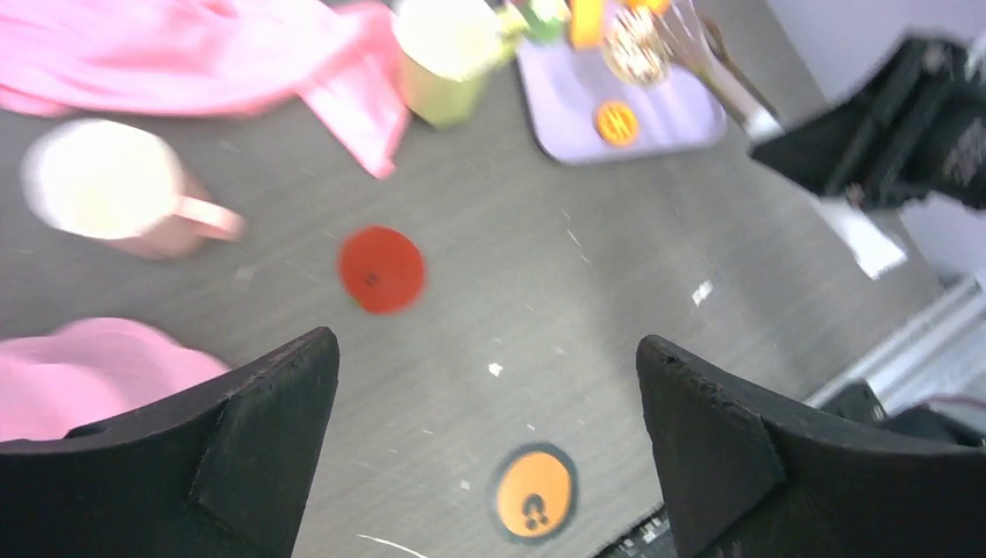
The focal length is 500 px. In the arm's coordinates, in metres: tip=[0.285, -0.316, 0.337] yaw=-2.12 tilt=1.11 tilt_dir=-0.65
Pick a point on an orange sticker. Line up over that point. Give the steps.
Orange sticker: pixel (617, 127)
Where the gripper would land: (418, 379)
Error right in the image: about 0.198 m
Error up in the image: about 0.262 m
Image right, in the arm's axes = (cos(yaw), sin(yaw)) = (cos(-2.12), sin(-2.12)) = (-0.522, -0.853)
Image up, in the arm's axes = (-sin(yaw), cos(yaw)) = (0.853, -0.522)
Move = error right * image right + error up * image up = 0.198 * (-0.522, -0.853) + 0.262 * (0.853, -0.522) = (0.120, -0.306) m
Target = tip + move = (0.285, -0.316) + (0.120, -0.306) = (0.405, -0.622) m
Length of the move = sqrt(0.120^2 + (-0.306)^2) = 0.329 m
Lined up to begin with (within 0.02 m)? 0.329 >= 0.02, so no
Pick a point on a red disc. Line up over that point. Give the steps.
Red disc: pixel (381, 262)
Where the gripper would land: (418, 379)
Error right in the image: about -0.038 m
Error up in the image: about 0.107 m
Image right, in the arm's axes = (cos(yaw), sin(yaw)) = (cos(-2.12), sin(-2.12)) = (-0.522, -0.853)
Image up, in the arm's axes = (-sin(yaw), cos(yaw)) = (0.853, -0.522)
Move = error right * image right + error up * image up = -0.038 * (-0.522, -0.853) + 0.107 * (0.853, -0.522) = (0.111, -0.023) m
Target = tip + move = (0.285, -0.316) + (0.111, -0.023) = (0.396, -0.339) m
Length of the move = sqrt(0.111^2 + (-0.023)^2) = 0.113 m
Lined up to begin with (within 0.02 m)? 0.113 >= 0.02, so no
